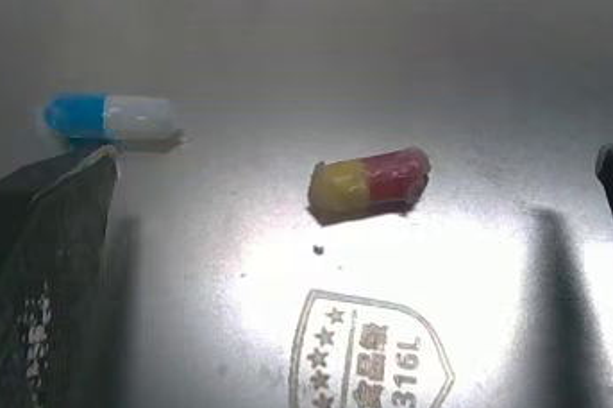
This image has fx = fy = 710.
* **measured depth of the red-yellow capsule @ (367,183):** 115 mm
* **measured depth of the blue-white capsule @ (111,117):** 120 mm
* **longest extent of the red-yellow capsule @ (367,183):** 20 mm
